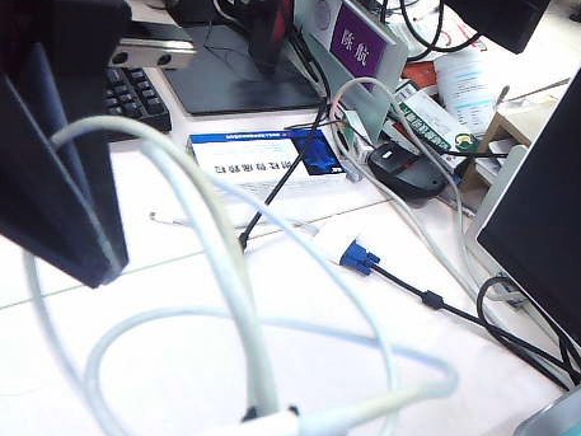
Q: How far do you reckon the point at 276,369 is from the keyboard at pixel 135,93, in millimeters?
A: ~418 millimeters
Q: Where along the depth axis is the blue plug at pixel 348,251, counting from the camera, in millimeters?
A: Depth: 661 millimeters.
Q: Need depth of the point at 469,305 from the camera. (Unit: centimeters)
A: The depth is 66 centimeters.
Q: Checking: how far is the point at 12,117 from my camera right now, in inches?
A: That's 6 inches.
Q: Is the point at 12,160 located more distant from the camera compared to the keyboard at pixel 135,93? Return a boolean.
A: False
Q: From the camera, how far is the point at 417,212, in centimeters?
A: Depth: 75 centimeters.
